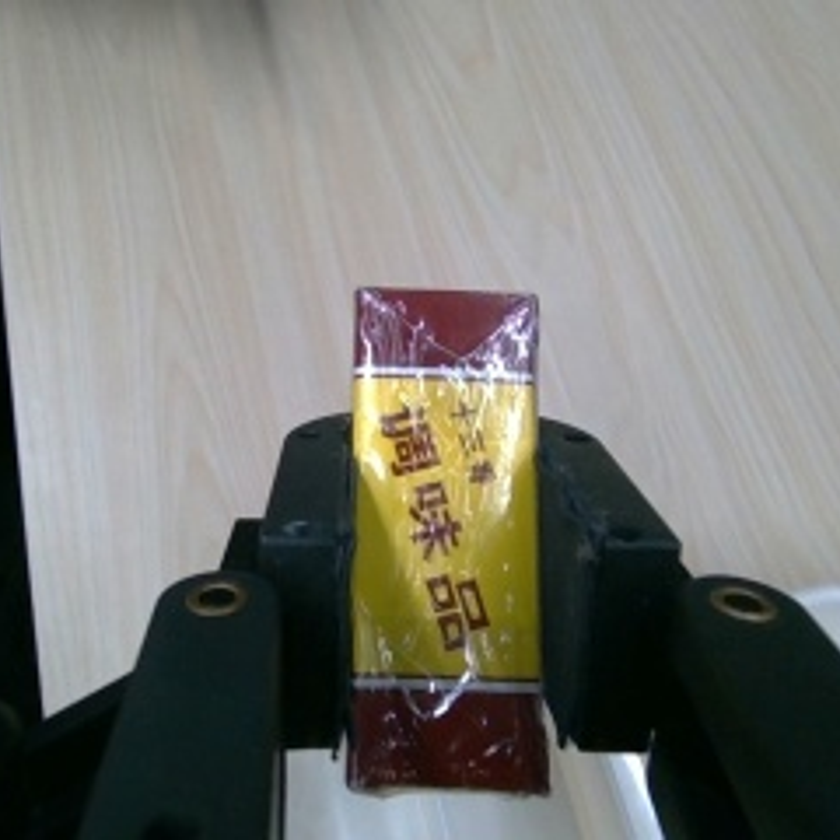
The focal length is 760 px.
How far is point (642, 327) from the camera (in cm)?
34.0
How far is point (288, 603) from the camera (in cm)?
7.6
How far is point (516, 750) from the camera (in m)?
0.085
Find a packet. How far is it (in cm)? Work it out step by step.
Position in the image: (446, 621)
Edges: (447, 784), (456, 291)
Span in pixels = √((456 - 447)² + (784 - 291)²) = 493 px
Physical span ≈ 5.8 cm
Distance from the camera = focal length × physical span / span in pixels = 760 × 5.8 / 493 = 8.9 cm
